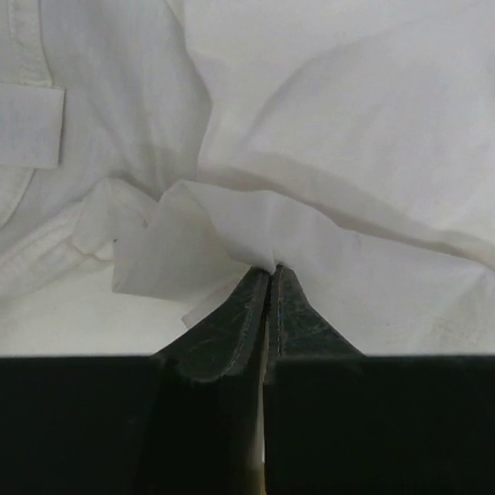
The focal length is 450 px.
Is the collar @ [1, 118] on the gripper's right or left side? left
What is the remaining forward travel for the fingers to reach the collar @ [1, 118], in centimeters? ~5.5cm
